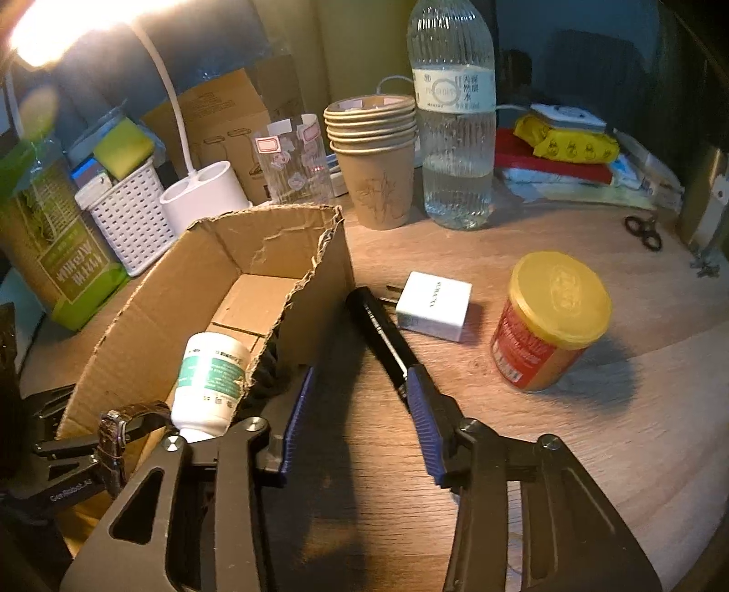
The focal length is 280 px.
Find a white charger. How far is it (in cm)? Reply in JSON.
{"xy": [431, 305], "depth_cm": 16.4}
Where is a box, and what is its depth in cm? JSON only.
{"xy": [226, 109], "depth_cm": 21.7}
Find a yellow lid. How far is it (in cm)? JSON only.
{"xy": [560, 298], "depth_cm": 10.4}
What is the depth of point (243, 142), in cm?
25.6
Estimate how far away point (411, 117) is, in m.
0.176
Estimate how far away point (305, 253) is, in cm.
19.6
